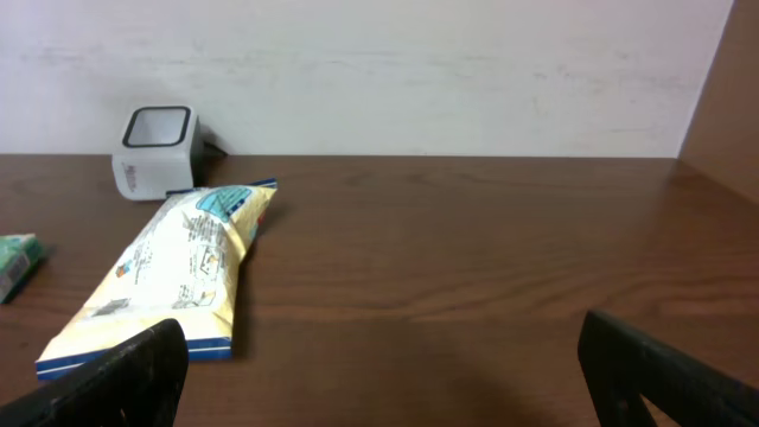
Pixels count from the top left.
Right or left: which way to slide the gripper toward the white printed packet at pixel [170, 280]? left
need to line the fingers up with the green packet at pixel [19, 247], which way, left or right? left
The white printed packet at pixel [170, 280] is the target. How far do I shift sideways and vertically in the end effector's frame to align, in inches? left 6.4 / down 4.1
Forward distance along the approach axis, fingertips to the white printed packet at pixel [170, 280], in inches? 7.0
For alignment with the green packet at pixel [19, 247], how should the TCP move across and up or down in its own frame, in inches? left 12.8 / down 4.0
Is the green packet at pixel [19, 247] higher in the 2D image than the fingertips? yes
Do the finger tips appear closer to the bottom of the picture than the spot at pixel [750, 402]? no
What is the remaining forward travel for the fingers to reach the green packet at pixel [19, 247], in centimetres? 22.6
